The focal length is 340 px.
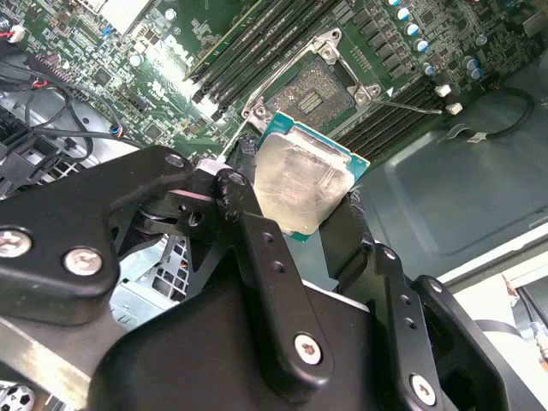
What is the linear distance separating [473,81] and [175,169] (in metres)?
0.28

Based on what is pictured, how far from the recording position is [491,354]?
0.09m

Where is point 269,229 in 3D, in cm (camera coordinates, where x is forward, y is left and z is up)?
(9.1, 0.1, -0.7)

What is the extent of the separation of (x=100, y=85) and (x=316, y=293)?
0.28 meters

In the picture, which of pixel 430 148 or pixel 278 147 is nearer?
pixel 278 147

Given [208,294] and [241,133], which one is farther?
[241,133]

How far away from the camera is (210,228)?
10.9cm

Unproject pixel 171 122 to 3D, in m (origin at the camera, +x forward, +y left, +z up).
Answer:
(0.300, 0.089, 0.072)

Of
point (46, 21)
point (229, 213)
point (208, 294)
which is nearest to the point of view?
point (208, 294)

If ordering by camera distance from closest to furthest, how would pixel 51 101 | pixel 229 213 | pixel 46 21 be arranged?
1. pixel 229 213
2. pixel 46 21
3. pixel 51 101

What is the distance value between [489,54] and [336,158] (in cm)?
21.5

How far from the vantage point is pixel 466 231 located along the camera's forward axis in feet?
0.71

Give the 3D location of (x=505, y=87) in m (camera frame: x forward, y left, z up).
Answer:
(0.264, -0.183, 0.091)

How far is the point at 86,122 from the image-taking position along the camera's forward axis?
1.032 feet

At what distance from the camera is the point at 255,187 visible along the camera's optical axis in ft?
0.47

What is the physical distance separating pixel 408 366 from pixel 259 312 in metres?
0.03

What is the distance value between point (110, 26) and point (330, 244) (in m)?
0.24

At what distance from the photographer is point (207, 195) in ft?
0.36

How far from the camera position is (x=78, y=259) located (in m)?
0.06

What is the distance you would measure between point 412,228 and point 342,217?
0.13 m

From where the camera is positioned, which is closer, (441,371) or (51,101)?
(441,371)

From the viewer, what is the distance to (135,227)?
9.9 cm

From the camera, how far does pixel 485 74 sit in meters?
0.27
